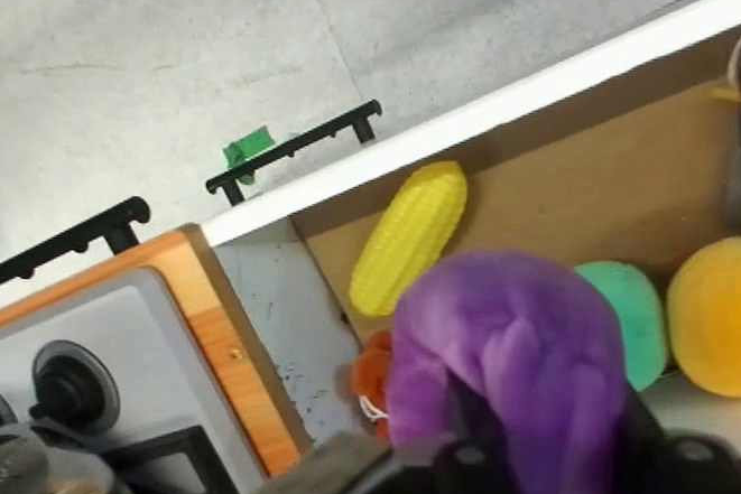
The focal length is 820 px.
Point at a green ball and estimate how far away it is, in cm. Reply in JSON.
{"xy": [623, 286], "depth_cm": 39.0}
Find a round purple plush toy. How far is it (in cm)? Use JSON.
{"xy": [505, 323], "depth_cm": 15.0}
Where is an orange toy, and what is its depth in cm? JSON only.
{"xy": [370, 362], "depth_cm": 42.6}
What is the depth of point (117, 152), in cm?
108.4
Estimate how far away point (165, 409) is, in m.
0.40
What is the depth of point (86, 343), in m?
0.41
